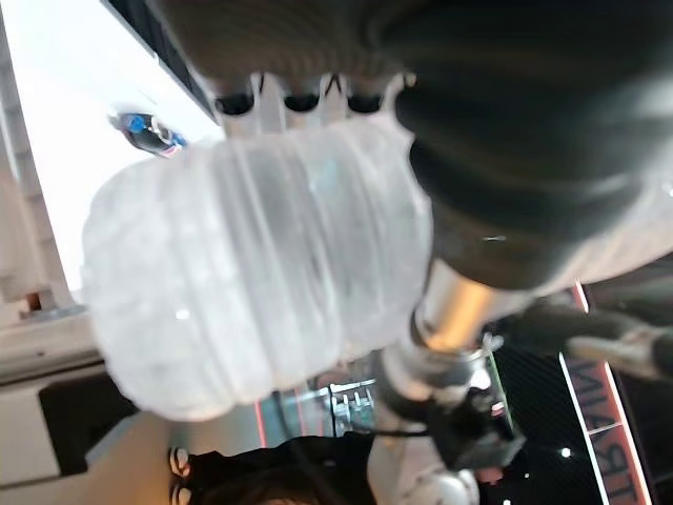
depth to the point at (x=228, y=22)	6.0 centimeters
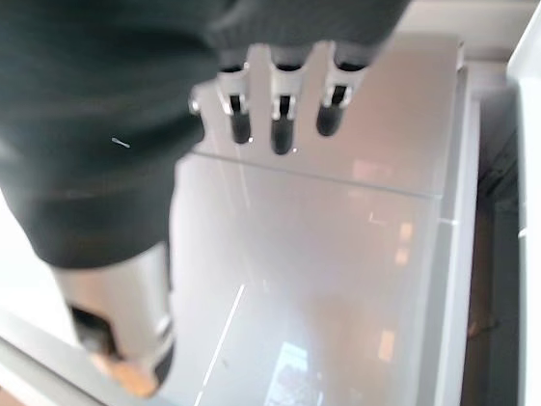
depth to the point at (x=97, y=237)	6.2 centimeters
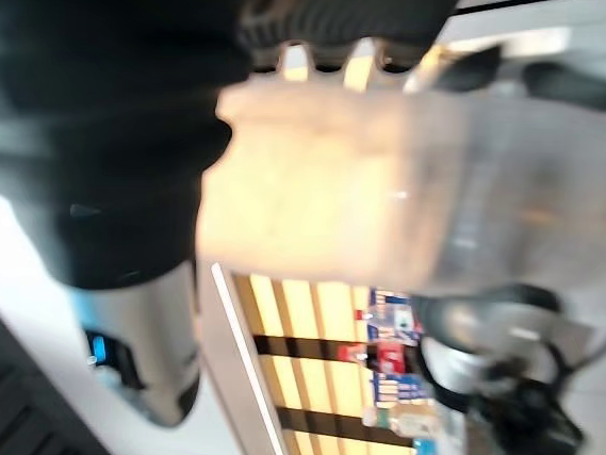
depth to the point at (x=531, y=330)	16.8 centimeters
